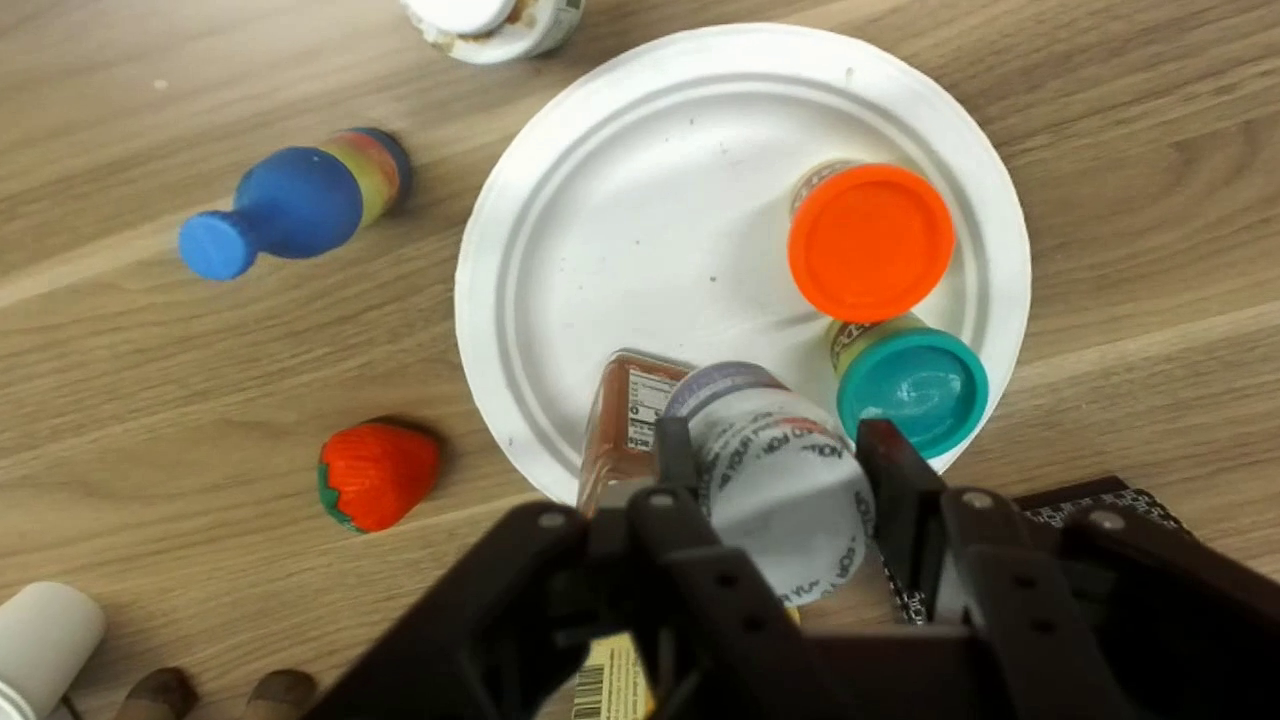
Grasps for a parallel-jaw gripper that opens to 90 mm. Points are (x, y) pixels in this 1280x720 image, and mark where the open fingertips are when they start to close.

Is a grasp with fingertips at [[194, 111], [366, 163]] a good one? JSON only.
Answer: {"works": false, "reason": "slips"}

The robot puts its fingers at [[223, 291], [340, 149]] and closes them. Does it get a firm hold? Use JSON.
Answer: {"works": true}

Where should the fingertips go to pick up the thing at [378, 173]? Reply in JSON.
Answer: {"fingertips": [[186, 192], [348, 249]]}

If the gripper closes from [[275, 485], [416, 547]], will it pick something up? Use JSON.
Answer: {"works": false, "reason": "misses"}

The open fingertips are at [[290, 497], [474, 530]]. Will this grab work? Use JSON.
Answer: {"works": false, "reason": "slips"}

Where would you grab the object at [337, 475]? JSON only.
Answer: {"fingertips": [[314, 414], [456, 490]]}

